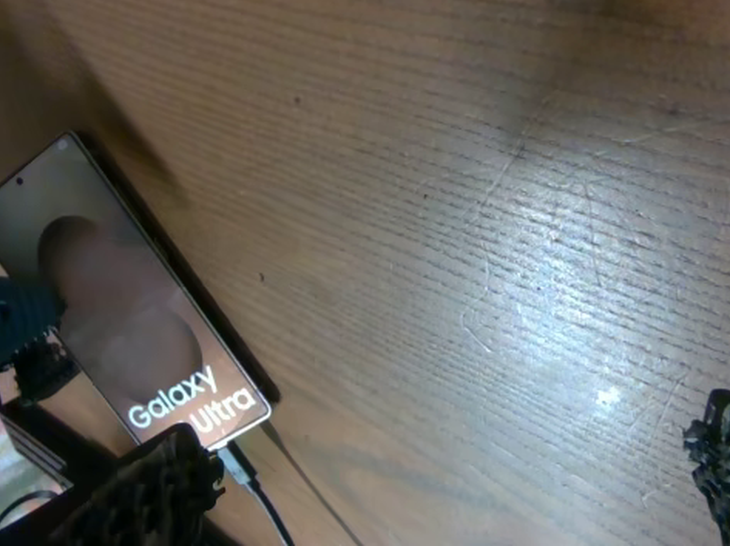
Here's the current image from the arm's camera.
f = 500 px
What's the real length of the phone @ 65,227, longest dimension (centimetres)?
16.2 centimetres
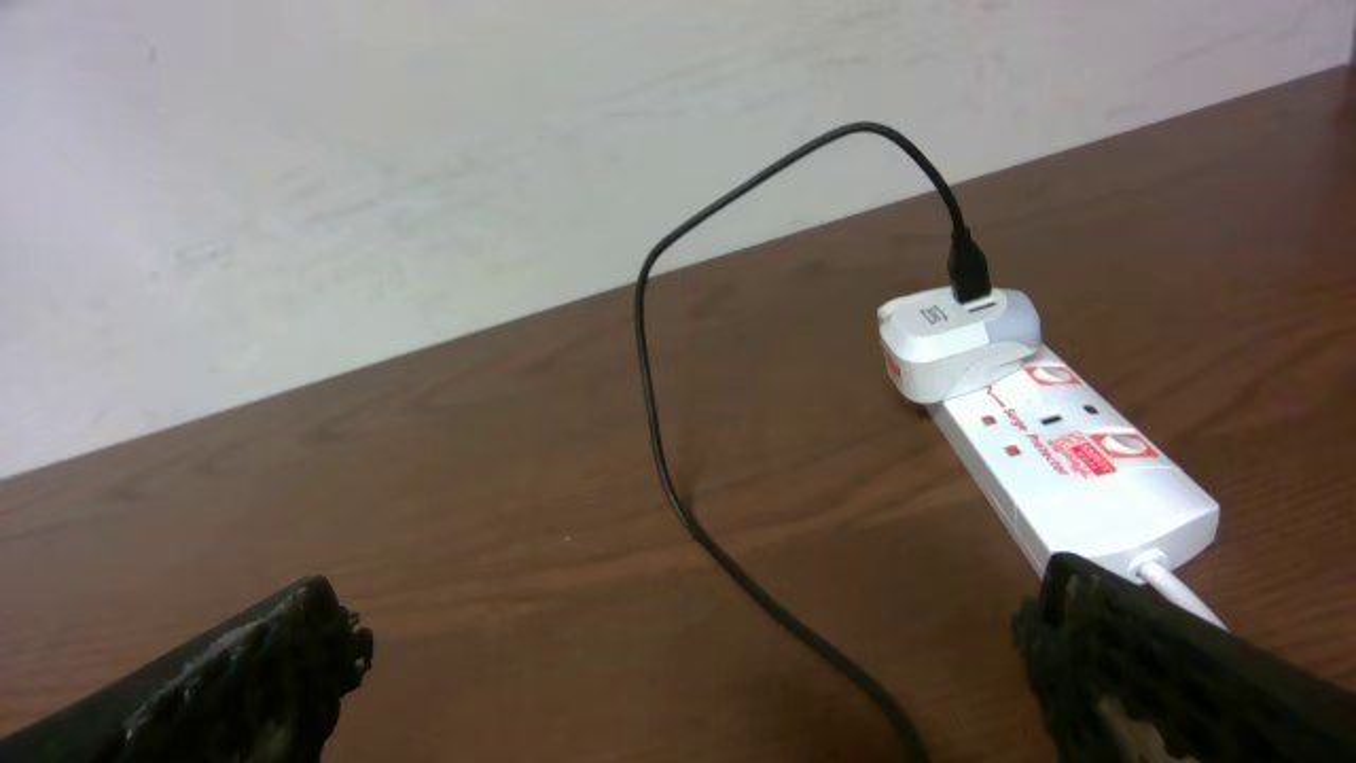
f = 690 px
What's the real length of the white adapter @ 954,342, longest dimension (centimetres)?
7.0 centimetres
